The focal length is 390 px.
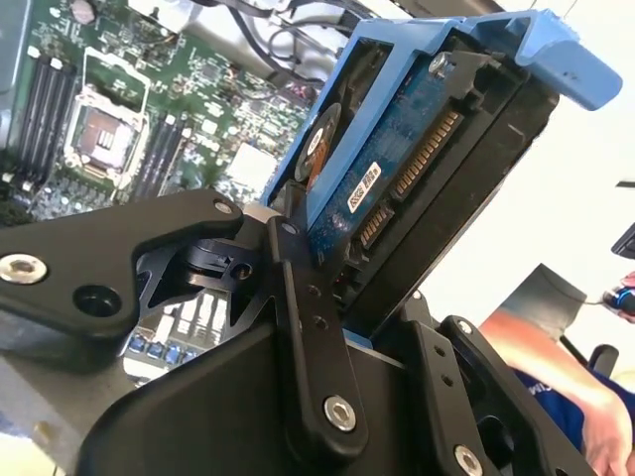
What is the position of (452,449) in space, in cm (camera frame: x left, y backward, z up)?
(-2.4, -6.9, -3.7)

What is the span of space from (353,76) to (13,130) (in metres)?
0.445

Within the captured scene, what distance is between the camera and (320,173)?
0.139m

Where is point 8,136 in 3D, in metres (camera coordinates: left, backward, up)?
(0.345, -0.432, 0.117)

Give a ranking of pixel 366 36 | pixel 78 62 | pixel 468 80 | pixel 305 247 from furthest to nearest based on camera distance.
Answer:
pixel 78 62 → pixel 366 36 → pixel 305 247 → pixel 468 80

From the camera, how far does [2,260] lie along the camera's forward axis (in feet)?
0.199

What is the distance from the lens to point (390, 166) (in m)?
0.102

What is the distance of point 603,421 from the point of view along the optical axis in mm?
646

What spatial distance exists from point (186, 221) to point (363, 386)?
5.4cm

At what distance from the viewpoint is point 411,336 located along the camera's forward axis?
98mm

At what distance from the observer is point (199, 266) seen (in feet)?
0.327

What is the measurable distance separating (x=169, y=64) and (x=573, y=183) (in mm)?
535

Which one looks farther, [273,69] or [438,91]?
[273,69]

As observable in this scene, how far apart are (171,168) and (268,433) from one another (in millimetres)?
446

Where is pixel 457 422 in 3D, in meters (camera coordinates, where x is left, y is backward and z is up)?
(-0.027, -0.075, -0.035)

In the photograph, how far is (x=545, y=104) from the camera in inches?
3.22

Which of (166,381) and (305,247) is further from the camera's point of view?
(305,247)

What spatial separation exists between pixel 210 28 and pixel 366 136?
0.359 metres

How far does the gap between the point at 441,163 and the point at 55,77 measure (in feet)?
1.511

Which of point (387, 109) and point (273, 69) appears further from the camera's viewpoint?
point (273, 69)

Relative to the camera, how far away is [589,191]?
0.543 m

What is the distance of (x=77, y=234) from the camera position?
0.073m

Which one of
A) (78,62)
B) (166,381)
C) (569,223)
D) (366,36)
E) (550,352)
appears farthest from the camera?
(550,352)
